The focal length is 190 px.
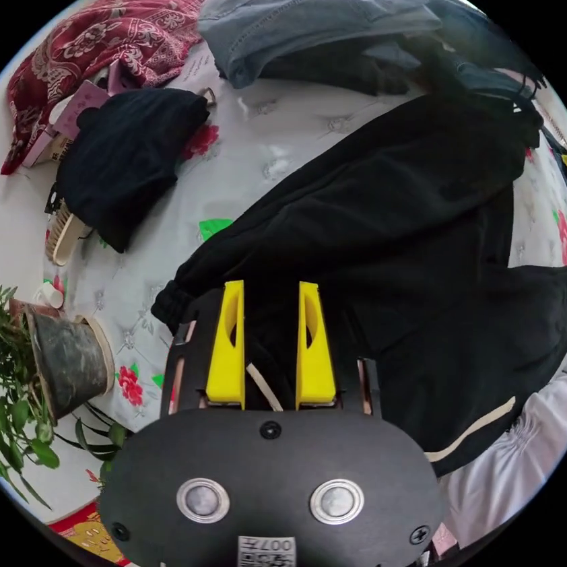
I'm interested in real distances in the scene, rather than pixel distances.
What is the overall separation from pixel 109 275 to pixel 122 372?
0.196 m

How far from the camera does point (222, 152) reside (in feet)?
0.796

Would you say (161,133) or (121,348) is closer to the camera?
(161,133)

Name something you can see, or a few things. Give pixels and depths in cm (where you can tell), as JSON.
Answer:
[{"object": "white floral mattress", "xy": [266, 136], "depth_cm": 23.3}, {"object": "jeans", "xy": [313, 15]}, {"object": "pale drawstring", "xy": [262, 385]}]

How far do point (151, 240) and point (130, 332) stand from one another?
0.167m

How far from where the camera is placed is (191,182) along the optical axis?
248mm

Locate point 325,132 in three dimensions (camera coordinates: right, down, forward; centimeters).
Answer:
(6.3, -21.7, 21.9)

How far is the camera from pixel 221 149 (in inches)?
9.58

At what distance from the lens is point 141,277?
257mm

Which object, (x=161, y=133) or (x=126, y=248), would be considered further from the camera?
(x=126, y=248)

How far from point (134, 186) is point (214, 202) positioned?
0.405 feet

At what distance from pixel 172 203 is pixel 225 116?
0.185 meters

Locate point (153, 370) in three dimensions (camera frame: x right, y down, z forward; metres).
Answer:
(-0.215, 0.145, 0.249)

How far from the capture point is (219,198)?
238mm

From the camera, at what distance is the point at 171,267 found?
0.807 feet

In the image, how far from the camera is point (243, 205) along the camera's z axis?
232 mm

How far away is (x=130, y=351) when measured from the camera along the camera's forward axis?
26.0 centimetres
